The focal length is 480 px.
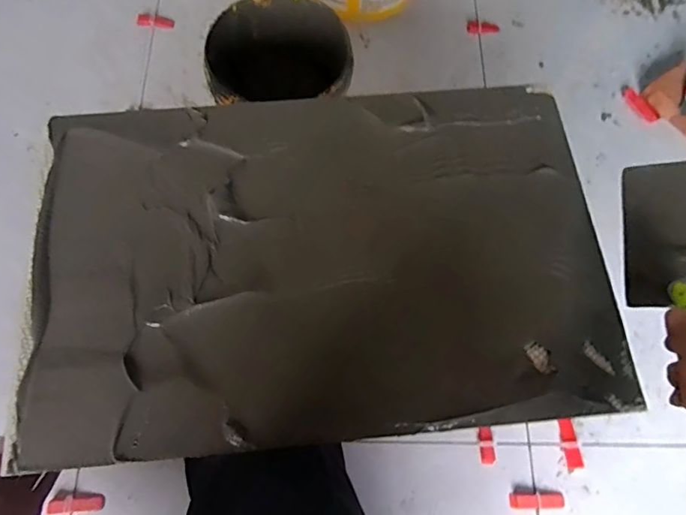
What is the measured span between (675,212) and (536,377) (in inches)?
10.06

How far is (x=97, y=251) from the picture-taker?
1.716ft

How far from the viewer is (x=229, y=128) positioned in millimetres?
600

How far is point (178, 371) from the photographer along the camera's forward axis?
49.8cm

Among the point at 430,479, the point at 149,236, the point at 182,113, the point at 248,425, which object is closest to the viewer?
the point at 248,425

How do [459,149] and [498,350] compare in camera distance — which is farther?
[459,149]

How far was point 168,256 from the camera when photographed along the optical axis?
527mm

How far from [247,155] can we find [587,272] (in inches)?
16.54

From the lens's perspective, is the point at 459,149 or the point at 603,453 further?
the point at 603,453

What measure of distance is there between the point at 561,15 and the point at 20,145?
1263 mm

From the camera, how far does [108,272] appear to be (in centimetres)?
51.5

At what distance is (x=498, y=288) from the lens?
1.783 feet

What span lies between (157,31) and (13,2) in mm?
443

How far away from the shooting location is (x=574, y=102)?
1088 mm

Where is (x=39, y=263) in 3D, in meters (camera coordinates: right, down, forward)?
(-0.336, 0.006, 0.524)

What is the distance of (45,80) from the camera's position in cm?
131.5

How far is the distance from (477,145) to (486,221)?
0.105 m

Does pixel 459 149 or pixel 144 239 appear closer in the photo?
pixel 144 239

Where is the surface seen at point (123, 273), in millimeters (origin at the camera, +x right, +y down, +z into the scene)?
(-238, 17, 516)

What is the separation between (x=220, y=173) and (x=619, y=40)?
105.0cm

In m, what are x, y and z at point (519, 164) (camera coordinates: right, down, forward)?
(0.216, -0.115, 0.603)

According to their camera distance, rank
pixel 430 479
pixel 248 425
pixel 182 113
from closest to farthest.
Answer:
1. pixel 248 425
2. pixel 182 113
3. pixel 430 479

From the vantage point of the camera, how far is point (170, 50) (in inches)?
42.17
